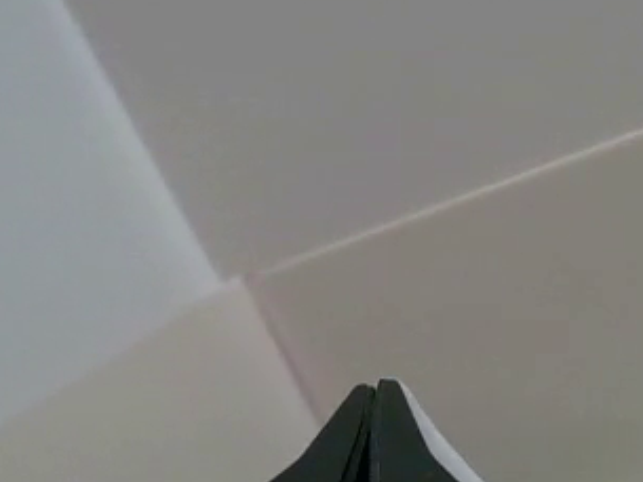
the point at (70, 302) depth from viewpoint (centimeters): 89.3
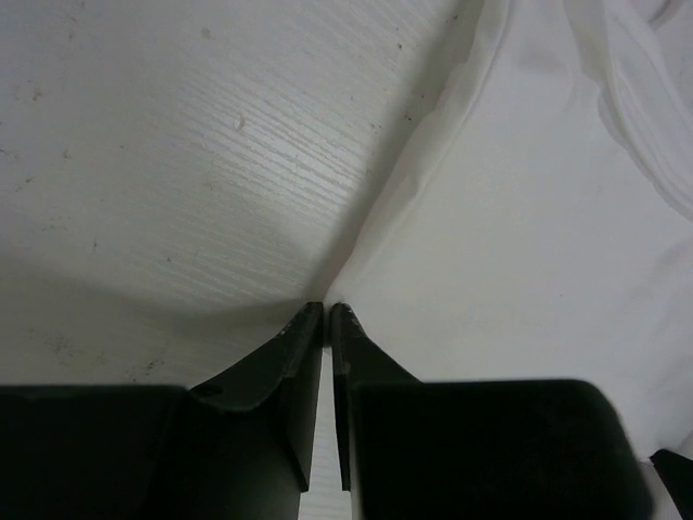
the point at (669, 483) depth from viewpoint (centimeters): 30.5
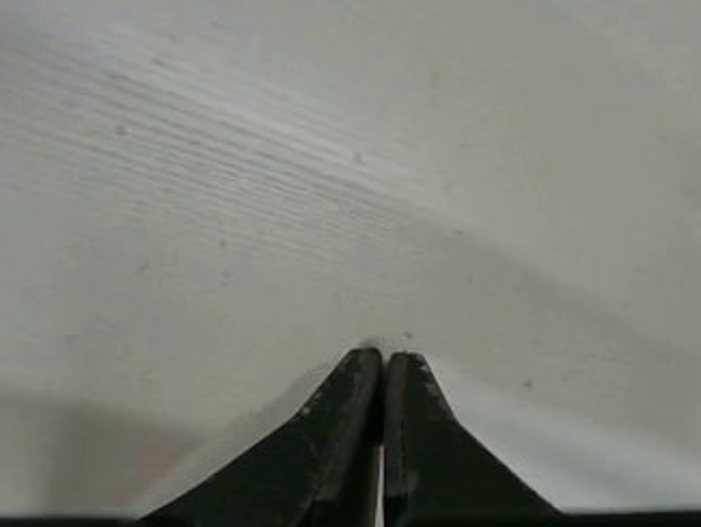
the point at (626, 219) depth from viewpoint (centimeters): 40.6
